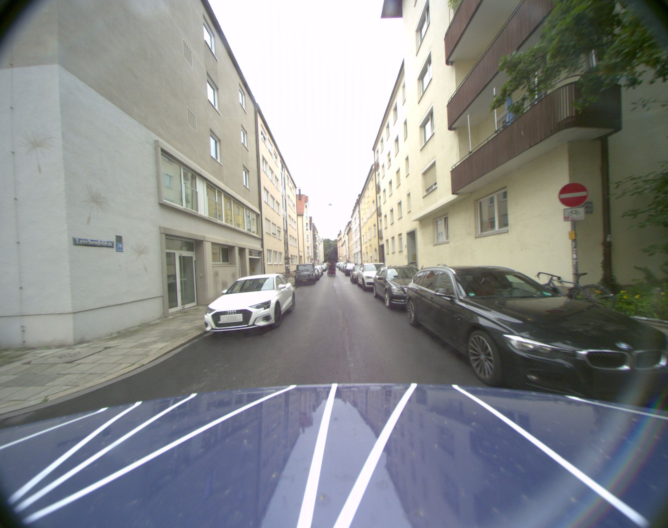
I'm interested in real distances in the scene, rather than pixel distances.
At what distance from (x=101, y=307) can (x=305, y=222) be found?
48.4m

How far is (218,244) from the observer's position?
455 inches

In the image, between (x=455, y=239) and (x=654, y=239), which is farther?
(x=455, y=239)

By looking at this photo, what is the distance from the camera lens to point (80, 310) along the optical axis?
5343 millimetres

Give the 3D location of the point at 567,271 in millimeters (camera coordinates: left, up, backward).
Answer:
(-5912, -128, -5979)

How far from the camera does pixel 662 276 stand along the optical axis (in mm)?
5813

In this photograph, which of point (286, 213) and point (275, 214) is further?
point (286, 213)

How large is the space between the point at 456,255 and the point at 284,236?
20528 mm

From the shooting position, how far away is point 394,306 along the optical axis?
7346 mm

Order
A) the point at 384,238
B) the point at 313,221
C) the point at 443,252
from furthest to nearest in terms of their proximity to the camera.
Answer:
1. the point at 313,221
2. the point at 384,238
3. the point at 443,252

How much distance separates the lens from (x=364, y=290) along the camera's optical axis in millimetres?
13522

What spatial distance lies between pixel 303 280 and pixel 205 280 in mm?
10103

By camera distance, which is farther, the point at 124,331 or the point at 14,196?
the point at 124,331

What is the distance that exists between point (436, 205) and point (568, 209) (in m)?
6.79

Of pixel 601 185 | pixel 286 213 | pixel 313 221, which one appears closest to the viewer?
pixel 601 185

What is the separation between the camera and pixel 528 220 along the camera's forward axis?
7078 millimetres

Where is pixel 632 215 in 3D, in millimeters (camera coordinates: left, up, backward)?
(-7323, 1263, -5781)

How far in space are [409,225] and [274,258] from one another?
41.7 feet

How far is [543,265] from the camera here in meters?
6.65

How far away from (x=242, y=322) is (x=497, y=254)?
875cm

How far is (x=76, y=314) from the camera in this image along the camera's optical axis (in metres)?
5.26

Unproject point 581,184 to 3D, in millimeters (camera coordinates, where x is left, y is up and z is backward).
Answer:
(-5935, 1977, -5666)

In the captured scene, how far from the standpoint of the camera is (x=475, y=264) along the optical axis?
387 inches
